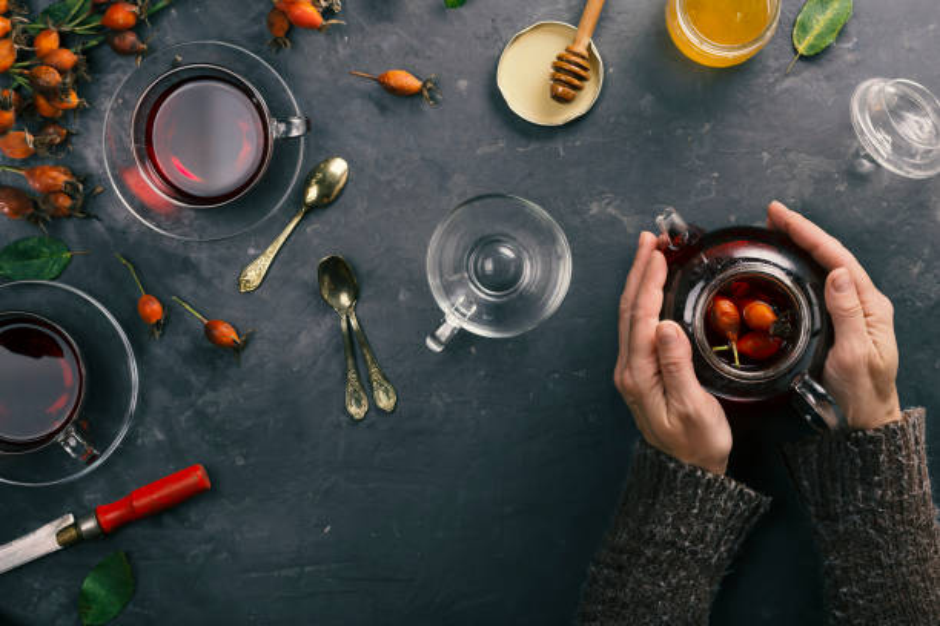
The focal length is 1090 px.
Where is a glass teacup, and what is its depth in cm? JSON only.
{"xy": [496, 267], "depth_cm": 82.3}
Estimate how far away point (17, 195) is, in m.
0.809
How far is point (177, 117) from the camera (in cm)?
80.7
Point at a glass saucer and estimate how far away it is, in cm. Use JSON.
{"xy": [162, 203], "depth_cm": 80.3}
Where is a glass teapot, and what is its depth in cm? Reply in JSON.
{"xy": [764, 280], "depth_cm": 67.1}
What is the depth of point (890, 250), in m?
0.808
